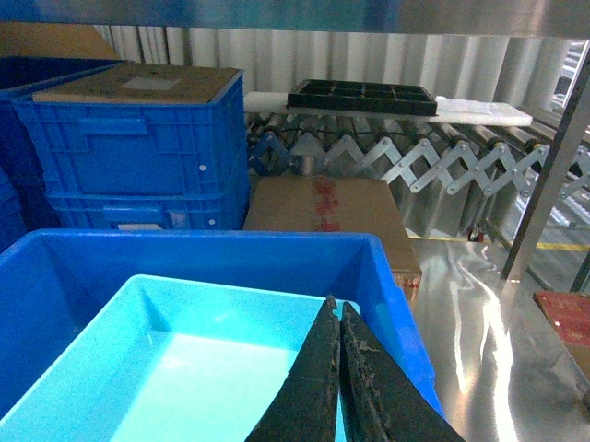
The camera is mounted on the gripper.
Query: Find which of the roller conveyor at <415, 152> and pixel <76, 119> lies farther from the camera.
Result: Probably the roller conveyor at <415, 152>.
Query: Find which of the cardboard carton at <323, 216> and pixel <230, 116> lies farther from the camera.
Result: Probably the cardboard carton at <323, 216>.
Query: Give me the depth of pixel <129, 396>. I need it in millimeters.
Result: Estimated at 460 mm.
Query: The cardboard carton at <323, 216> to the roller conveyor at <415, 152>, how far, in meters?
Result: roughly 0.358 m
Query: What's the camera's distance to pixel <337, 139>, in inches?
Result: Looks like 42.0 in.
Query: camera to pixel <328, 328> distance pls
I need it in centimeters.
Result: Approximately 8.5 cm.
